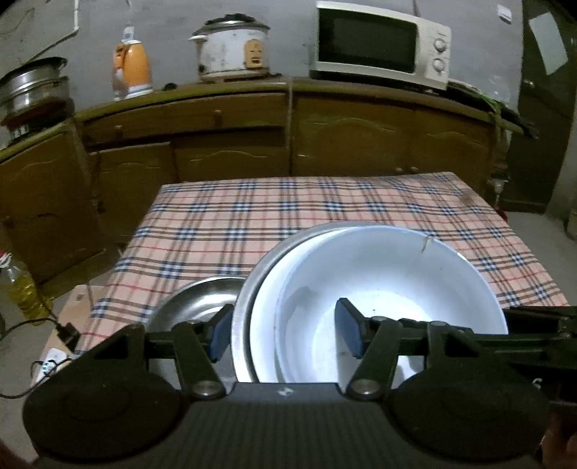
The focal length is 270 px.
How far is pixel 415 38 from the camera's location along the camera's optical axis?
600 mm

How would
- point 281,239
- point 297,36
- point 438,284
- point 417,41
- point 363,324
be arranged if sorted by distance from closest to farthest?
point 363,324
point 438,284
point 281,239
point 417,41
point 297,36

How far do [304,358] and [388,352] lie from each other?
2.65 inches

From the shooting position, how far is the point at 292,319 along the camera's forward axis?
138mm

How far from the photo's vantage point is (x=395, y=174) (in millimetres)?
831

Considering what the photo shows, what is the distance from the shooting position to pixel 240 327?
0.392 ft

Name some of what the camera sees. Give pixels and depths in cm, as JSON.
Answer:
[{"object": "metal bowl", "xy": [244, 299], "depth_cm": 13.1}, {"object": "rice cooker", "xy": [233, 48], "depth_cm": 70.9}, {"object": "white bowl", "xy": [389, 282], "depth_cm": 17.1}, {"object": "plaid tablecloth", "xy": [324, 209], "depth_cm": 57.7}]

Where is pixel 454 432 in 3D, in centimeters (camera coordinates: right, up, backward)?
(3.5, -3.9, -3.8)

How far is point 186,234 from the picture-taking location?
503 millimetres

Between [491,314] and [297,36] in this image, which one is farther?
[297,36]

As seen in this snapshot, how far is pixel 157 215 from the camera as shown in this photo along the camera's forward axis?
1.798 feet

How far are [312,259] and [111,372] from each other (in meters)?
0.112

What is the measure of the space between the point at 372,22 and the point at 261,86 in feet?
1.397

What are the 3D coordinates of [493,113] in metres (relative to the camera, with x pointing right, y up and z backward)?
(0.706, 0.455, -0.634)

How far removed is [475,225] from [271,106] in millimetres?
636

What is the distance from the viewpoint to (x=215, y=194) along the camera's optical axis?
631mm

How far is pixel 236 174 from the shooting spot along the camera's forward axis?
33.61 inches

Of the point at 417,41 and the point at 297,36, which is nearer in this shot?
the point at 417,41
